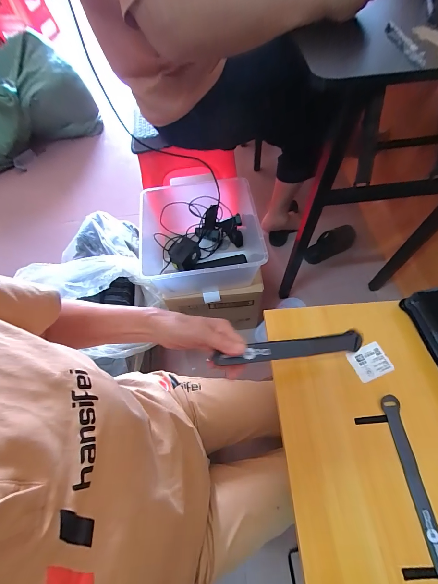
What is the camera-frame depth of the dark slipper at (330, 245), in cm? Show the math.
Opposite edges: (304, 256), (355, 232)
True size parallel to the image plane: about 24.3 cm
Size in pixels = sqrt((355 - 304)^2 + (256 - 232)^2) = 56 px
Focal length: about 270 px
Distance = focal length * true size / size in pixels = 270 * 24.3 / 56 = 117.2 cm
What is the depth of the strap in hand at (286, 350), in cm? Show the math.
Opposite edges: (211, 356), (362, 339)
True size parallel to the image plane: about 18.5 cm
Size in pixels = sqrt((362 - 211)^2 + (356 - 339)^2) = 152 px
Distance = focal length * true size / size in pixels = 270 * 18.5 / 152 = 32.9 cm
